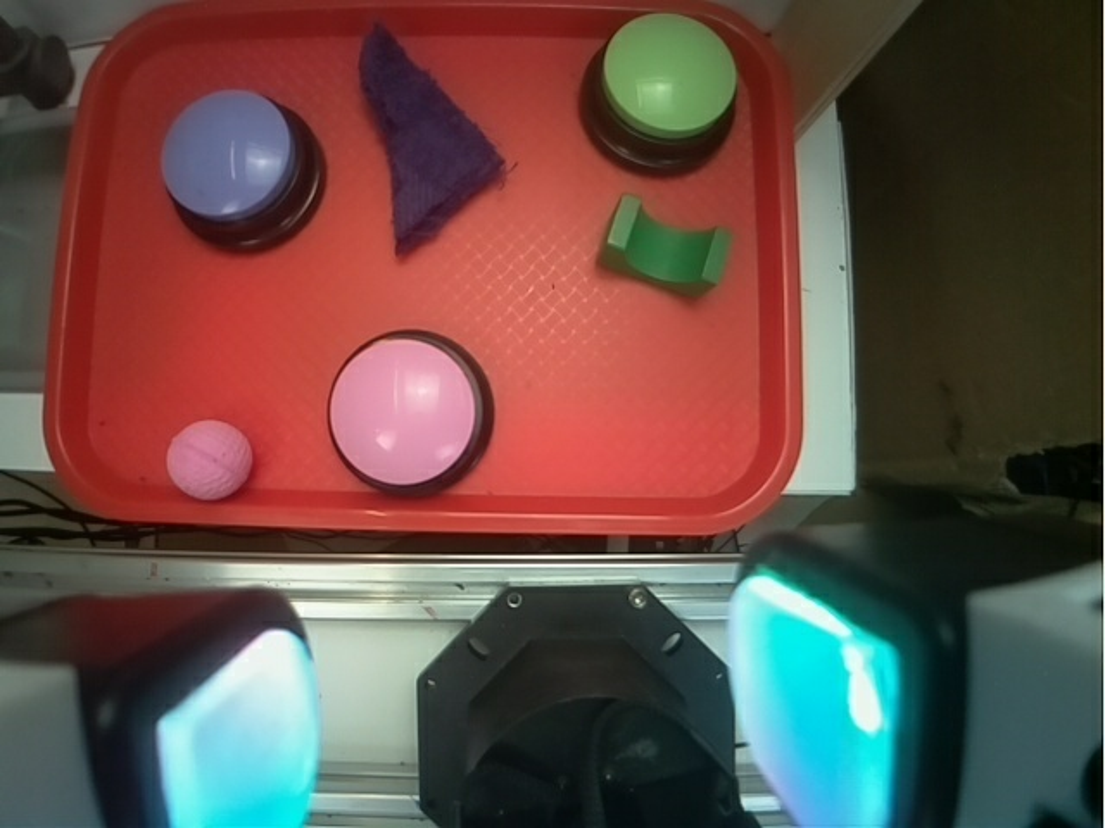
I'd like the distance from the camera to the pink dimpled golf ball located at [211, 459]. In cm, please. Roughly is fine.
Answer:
27 centimeters
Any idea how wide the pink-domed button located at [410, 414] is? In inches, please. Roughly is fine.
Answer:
3 inches
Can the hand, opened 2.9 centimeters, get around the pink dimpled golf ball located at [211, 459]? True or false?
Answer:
false
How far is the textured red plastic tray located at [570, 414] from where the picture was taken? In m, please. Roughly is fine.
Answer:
0.30 meters
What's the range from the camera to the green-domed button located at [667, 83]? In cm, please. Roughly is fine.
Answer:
29 centimeters
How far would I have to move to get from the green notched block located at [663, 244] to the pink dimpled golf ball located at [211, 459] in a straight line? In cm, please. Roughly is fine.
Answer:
25 centimeters
